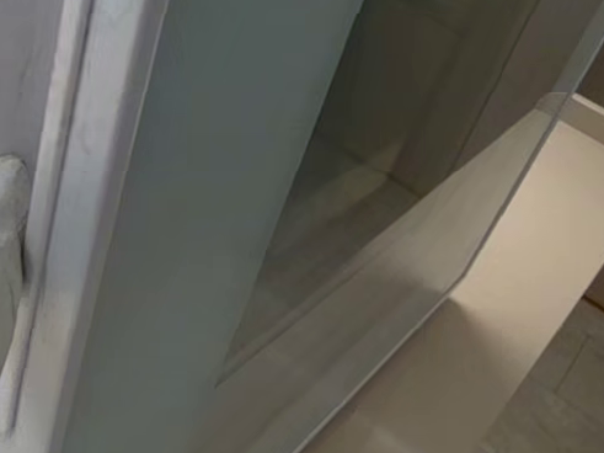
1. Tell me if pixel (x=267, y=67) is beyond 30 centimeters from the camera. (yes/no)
no
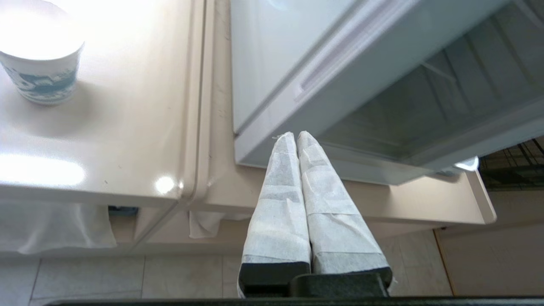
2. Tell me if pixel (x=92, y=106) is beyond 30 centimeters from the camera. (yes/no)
yes
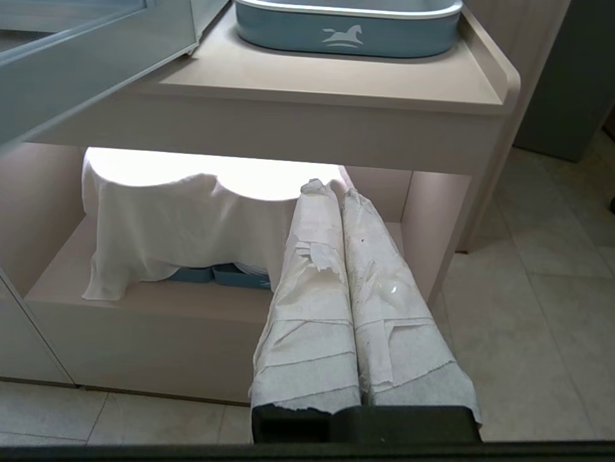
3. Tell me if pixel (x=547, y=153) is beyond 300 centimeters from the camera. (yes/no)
no
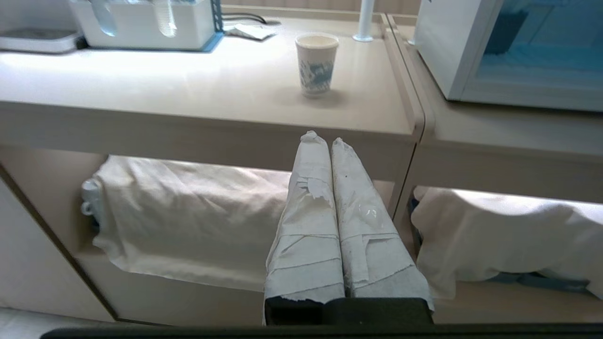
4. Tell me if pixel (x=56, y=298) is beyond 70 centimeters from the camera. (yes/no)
yes
